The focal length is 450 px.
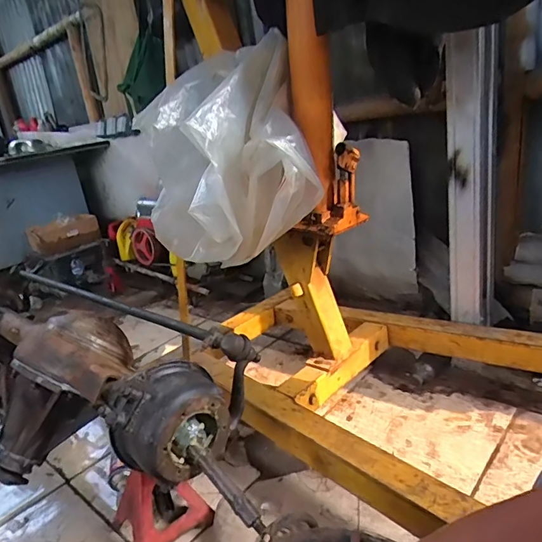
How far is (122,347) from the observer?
103.9cm

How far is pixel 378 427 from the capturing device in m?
1.154

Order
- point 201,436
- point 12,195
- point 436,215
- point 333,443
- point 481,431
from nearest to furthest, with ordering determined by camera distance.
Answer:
1. point 201,436
2. point 333,443
3. point 481,431
4. point 436,215
5. point 12,195

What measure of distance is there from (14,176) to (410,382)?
7.206 ft

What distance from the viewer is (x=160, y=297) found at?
2.334 metres

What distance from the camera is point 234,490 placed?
70.5 centimetres

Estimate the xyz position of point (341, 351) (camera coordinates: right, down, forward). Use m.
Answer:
(0.179, 0.206, 1.155)

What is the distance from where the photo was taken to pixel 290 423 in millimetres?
971

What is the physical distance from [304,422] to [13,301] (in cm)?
108.6

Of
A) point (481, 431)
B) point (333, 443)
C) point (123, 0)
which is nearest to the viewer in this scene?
point (333, 443)

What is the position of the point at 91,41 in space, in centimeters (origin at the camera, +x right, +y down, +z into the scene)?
(-88.9, -113.8, 225.0)

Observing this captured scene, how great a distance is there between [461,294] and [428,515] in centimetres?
66.2

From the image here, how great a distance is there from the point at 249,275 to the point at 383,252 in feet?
2.566

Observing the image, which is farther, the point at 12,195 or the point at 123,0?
the point at 12,195

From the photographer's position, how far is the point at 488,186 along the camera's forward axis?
3.750 feet

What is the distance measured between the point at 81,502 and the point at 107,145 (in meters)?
1.917

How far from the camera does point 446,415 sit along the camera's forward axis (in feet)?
3.760

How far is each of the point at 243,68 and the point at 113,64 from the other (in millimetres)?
1648

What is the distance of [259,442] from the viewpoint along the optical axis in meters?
1.183

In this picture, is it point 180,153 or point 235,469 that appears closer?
point 180,153

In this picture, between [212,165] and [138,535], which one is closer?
[212,165]

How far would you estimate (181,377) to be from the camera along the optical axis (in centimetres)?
76.8

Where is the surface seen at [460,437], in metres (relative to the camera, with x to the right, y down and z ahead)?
(0.448, 0.394, 1.074)
